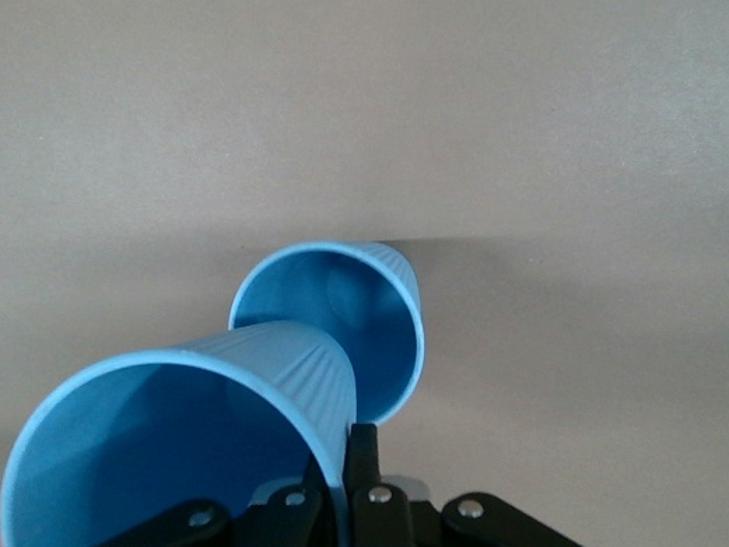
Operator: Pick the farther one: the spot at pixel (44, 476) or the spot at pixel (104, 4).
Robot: the spot at pixel (104, 4)
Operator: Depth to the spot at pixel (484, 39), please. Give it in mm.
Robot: ~285 mm
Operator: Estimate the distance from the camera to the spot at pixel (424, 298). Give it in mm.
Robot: ~319 mm
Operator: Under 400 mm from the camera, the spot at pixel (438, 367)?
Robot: yes
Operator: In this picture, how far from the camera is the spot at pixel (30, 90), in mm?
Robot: ~346 mm
